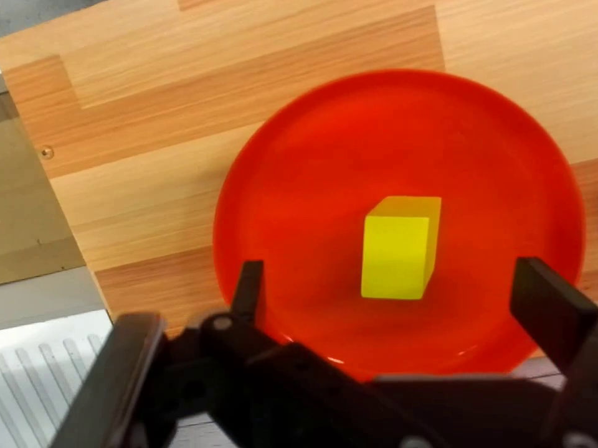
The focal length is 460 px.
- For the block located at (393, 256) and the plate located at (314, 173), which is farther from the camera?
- the plate
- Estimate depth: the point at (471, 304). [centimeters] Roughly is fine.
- 24 cm
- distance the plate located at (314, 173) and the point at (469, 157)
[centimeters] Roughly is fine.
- 8 cm
